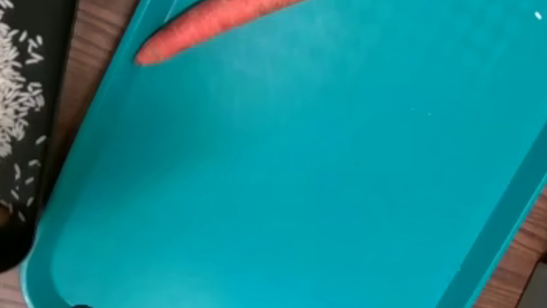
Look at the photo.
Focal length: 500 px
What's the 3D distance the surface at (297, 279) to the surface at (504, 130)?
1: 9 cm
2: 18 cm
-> 2
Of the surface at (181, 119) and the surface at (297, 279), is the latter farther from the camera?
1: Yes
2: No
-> 1
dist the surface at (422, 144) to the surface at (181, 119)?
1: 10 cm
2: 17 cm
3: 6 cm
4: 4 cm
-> 2
